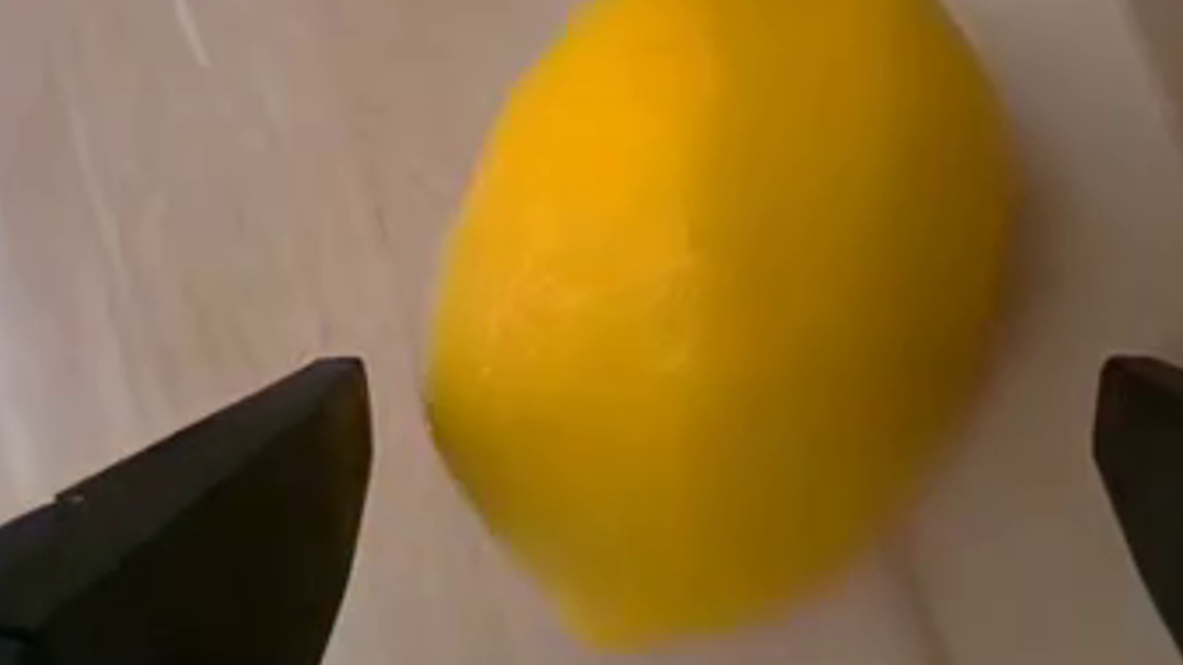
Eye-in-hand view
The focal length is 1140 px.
From this photo, how wide is the lemon in millimeters? Answer in JSON.
=> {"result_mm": 58}
What's the distance to the lemon from the camera position in millimeters? Answer in JSON.
=> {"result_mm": 86}
